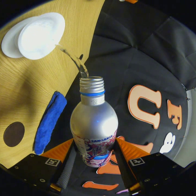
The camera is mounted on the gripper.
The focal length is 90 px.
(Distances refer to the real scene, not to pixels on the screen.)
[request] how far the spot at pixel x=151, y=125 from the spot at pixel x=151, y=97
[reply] approximately 0.200 m
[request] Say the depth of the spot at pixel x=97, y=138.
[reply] approximately 0.081 m
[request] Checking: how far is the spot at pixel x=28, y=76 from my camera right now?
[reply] approximately 0.127 m
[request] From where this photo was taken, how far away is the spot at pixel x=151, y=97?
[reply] approximately 0.486 m
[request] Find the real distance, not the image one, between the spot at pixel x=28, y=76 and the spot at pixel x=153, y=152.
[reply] approximately 0.736 m
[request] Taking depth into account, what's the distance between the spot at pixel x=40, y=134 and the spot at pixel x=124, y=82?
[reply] approximately 0.502 m
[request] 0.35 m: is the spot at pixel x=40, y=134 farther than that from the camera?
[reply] nope
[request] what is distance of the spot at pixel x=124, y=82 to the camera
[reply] approximately 0.487 m
